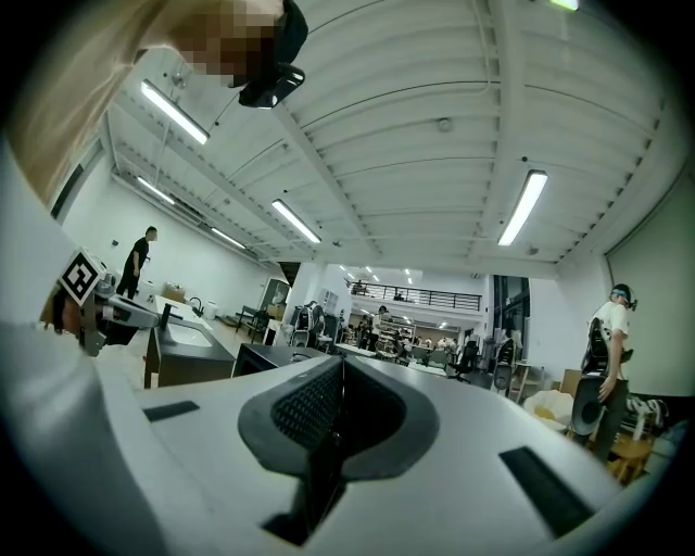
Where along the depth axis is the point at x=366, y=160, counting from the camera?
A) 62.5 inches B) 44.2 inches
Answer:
A) 62.5 inches
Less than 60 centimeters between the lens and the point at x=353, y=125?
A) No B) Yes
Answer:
A) No
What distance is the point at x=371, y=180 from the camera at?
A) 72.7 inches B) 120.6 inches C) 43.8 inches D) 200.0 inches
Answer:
A) 72.7 inches
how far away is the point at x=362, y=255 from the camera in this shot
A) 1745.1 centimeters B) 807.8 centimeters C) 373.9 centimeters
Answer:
C) 373.9 centimeters
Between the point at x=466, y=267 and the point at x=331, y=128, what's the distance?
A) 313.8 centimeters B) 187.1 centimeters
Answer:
A) 313.8 centimeters
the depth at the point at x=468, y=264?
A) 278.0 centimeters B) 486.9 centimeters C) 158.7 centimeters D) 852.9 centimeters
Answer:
A) 278.0 centimeters
